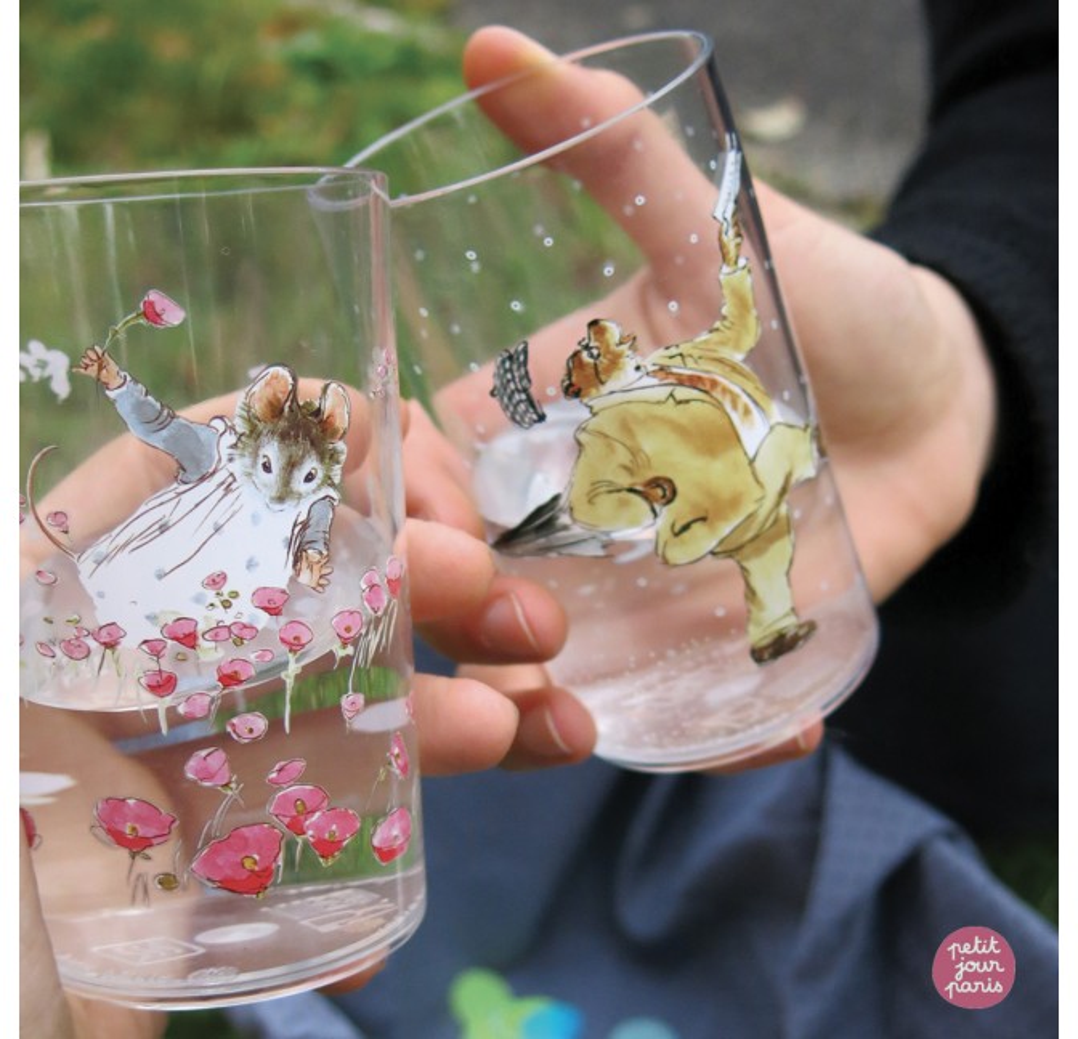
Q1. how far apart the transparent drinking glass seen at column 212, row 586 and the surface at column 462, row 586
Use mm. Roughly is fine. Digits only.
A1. 68

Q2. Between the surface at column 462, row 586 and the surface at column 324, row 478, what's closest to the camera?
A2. surface at column 324, row 478

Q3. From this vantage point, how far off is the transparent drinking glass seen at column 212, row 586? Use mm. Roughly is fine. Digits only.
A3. 237

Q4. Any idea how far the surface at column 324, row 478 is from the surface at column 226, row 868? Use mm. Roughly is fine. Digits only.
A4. 51

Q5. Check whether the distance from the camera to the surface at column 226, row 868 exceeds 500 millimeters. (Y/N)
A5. N.

